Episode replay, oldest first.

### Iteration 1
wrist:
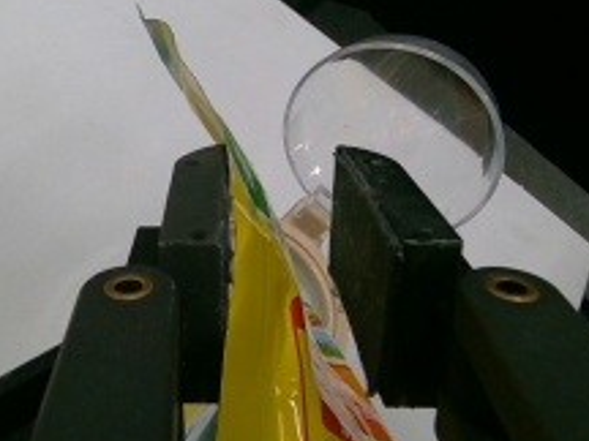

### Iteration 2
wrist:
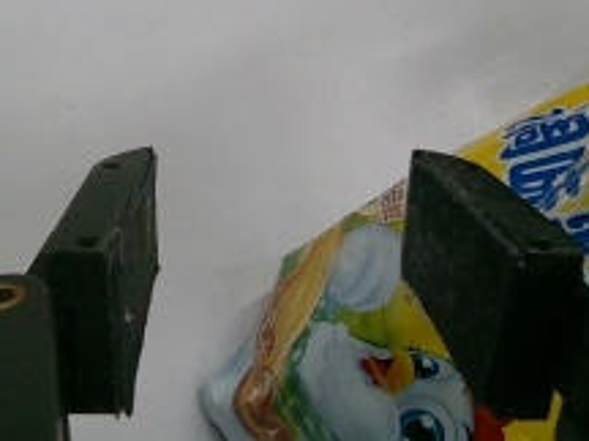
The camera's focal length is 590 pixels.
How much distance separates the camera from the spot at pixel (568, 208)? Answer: It's roughly 0.130 m from the lens.
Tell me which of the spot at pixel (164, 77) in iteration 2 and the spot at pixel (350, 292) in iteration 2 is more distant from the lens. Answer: Farther: the spot at pixel (164, 77) in iteration 2
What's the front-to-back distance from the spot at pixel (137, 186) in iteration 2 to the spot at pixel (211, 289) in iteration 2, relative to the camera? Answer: It's 0.129 m farther away.
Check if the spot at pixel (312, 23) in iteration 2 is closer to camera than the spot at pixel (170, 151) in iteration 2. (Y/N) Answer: N.
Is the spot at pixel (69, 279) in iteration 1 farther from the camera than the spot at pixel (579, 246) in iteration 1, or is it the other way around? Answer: The spot at pixel (579, 246) in iteration 1 is the farther one.
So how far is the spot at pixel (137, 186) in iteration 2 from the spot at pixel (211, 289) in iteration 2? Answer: They're about 0.132 m apart.
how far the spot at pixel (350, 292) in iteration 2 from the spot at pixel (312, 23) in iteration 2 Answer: Close to 0.212 m.
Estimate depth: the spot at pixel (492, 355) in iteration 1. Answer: The depth is 0.069 m.
